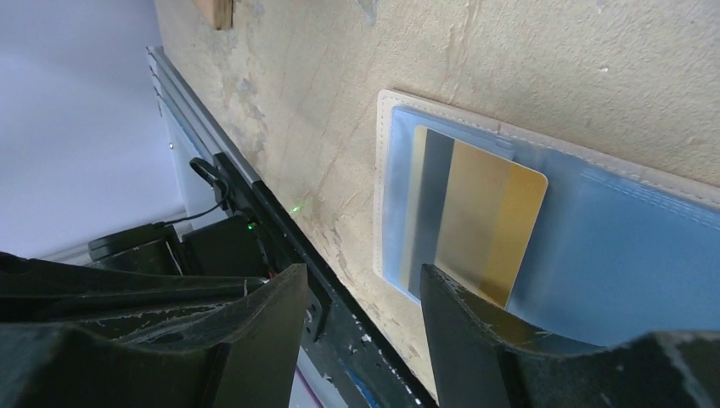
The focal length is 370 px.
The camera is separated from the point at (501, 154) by 128 millimeters.
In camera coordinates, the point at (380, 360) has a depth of 252 millimeters.
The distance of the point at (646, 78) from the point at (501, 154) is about 46 millimeters.
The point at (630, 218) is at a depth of 102 millimeters.
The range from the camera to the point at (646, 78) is 90 millimeters.
